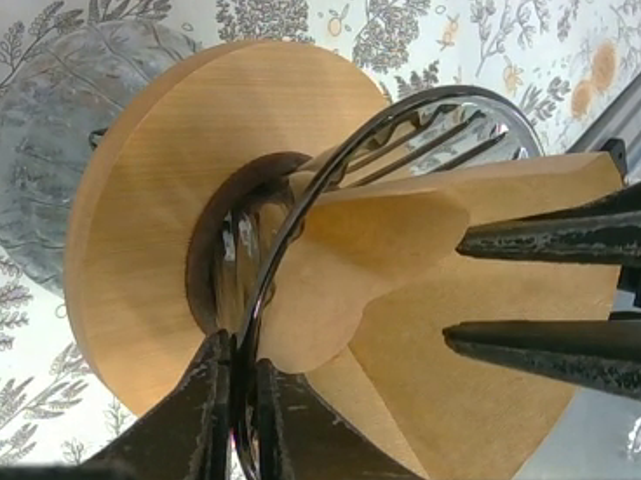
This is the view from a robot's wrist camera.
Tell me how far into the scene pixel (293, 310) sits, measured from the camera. 14.8 cm
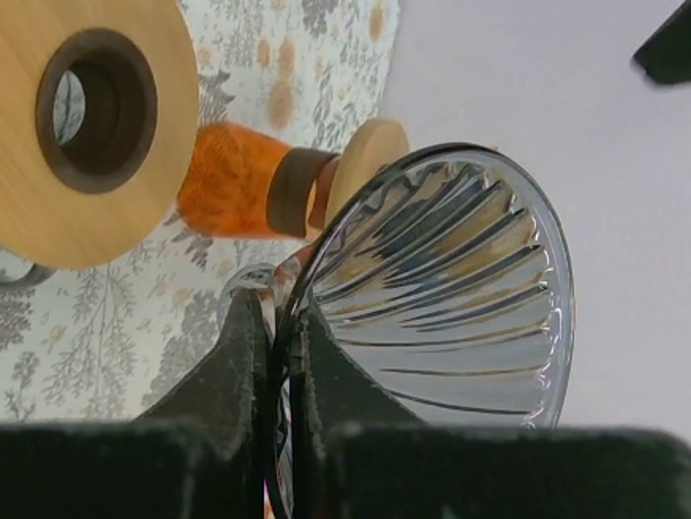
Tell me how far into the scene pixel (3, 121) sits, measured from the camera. 18.4 cm
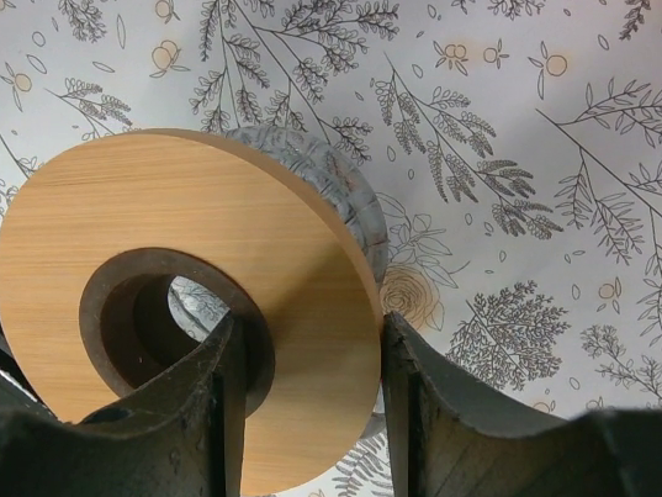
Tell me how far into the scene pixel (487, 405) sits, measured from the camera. 7.8 cm
